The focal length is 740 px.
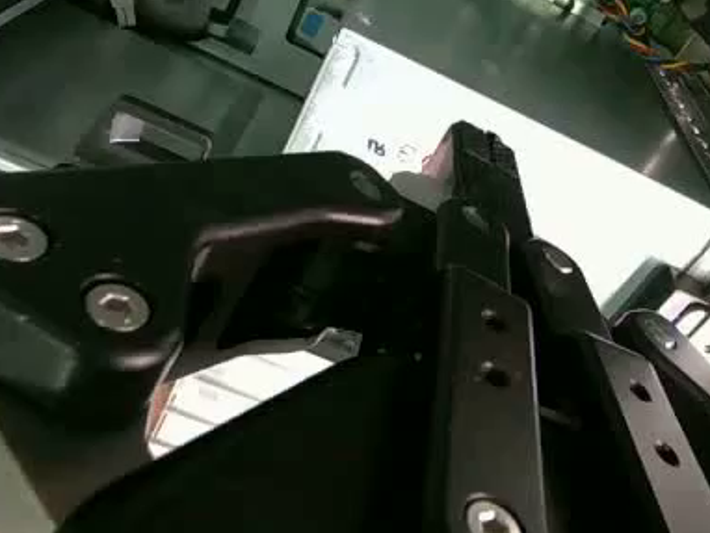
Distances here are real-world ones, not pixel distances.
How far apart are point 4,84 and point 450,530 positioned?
270 mm

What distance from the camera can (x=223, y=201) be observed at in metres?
0.098

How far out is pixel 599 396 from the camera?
9.0 cm

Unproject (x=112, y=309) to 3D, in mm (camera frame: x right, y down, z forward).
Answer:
(-23, 4, 74)

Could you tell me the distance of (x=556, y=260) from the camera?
0.408ft

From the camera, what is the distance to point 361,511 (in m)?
0.071

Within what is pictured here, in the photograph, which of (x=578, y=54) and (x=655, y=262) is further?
(x=578, y=54)

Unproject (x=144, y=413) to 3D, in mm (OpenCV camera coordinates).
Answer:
(-21, 15, 77)

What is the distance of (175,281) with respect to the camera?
8.1cm

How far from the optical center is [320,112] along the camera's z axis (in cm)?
21.0

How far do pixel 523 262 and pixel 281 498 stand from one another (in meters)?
0.066

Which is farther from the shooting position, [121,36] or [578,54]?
[121,36]

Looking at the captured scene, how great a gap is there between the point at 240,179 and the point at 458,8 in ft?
0.578

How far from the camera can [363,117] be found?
0.209 meters

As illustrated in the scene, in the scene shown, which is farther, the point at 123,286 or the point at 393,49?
the point at 393,49

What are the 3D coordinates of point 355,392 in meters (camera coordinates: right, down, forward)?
(0.000, 0.014, 0.085)

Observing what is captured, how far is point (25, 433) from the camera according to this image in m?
0.071

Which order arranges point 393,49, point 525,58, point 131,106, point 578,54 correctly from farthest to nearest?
point 578,54 > point 525,58 > point 131,106 > point 393,49

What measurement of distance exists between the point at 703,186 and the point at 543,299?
0.476ft

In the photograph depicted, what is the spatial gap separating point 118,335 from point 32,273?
11 mm

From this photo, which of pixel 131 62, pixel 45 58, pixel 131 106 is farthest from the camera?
pixel 131 62

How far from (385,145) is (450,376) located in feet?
0.465

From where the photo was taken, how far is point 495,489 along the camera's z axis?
2.65 inches
